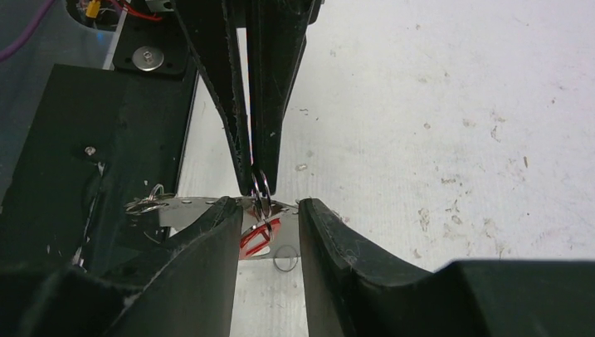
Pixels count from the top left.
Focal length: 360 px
Say the depth of pixel 142,173. Answer in cm. Roughly is fine. -> 31
Do you think pixel 363,110 or pixel 298,286 is closer to the camera? -> pixel 298,286
Q: distance between pixel 207,246 and pixel 142,173? Answer in cm. Roughly is fine. -> 25
Of pixel 107,0 and pixel 207,246, which sits deeper in the scene? -> pixel 107,0
Estimate the distance that separates pixel 107,0 and pixel 363,110. Answer in cm. Roughly is fine. -> 29
